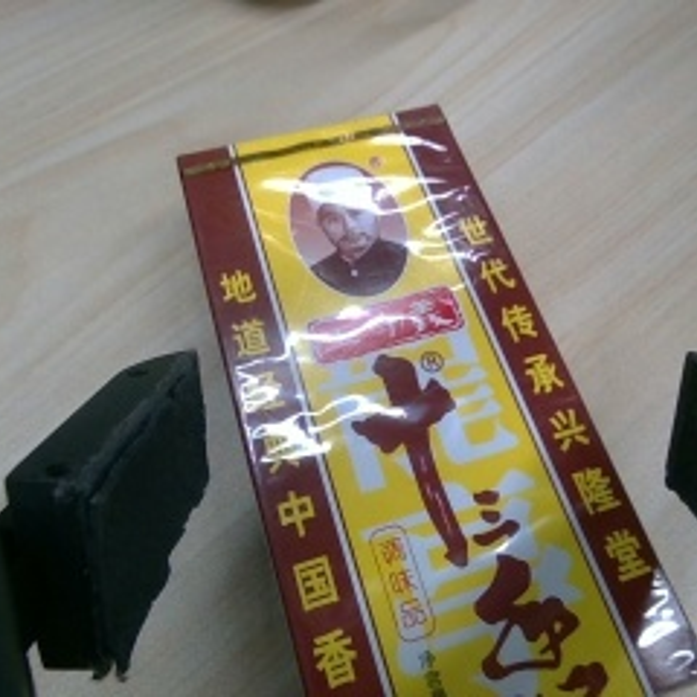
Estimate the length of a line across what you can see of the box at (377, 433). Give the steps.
True size ≈ 5.8 cm
Endpoints: (252, 464), (574, 386)
Apparent size = √((574 - 252)² + (464 - 386)²) = 331 px
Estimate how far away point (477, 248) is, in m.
0.125
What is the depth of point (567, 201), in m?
0.163
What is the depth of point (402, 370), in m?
0.113
